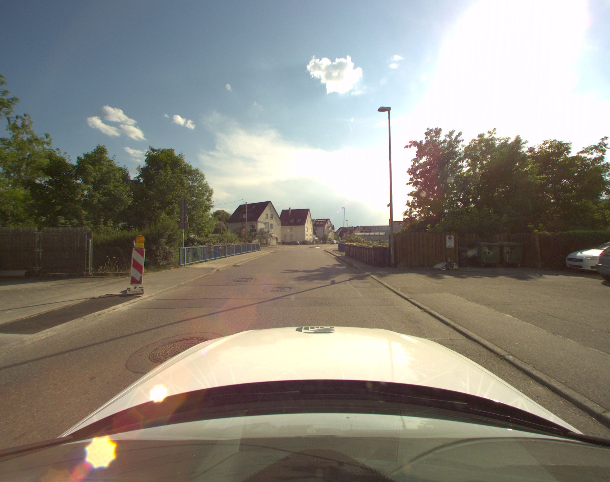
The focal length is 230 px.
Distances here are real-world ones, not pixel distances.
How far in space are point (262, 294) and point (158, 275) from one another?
6.08 meters

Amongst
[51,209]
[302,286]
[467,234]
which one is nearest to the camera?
[302,286]

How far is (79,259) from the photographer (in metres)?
9.66

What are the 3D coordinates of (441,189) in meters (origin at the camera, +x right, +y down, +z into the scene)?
(12.66, -4.70, 21.15)

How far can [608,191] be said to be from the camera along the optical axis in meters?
17.9

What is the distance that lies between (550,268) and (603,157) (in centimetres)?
1637

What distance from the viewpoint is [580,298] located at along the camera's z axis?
5.94m

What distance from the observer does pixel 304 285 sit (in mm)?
8157

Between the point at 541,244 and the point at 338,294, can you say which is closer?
the point at 338,294

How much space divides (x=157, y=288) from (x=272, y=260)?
9.87m

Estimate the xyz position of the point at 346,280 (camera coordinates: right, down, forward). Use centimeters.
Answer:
(158, 149, 883)

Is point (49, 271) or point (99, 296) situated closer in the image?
point (99, 296)

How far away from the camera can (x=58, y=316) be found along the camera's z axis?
16.8 ft

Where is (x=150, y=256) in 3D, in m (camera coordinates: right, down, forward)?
(-7.92, 0.76, 12.23)

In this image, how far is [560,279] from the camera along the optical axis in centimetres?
836

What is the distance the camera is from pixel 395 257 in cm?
1243

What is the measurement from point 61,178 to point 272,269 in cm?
1586

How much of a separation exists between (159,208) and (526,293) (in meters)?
22.7

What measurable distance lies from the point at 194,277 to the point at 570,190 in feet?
91.2

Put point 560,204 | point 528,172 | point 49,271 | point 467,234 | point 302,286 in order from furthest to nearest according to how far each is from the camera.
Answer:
1. point 560,204
2. point 528,172
3. point 467,234
4. point 49,271
5. point 302,286

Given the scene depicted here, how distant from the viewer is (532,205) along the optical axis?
55.3ft

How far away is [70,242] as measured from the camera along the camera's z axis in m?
9.64

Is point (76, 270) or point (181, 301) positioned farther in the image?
point (76, 270)
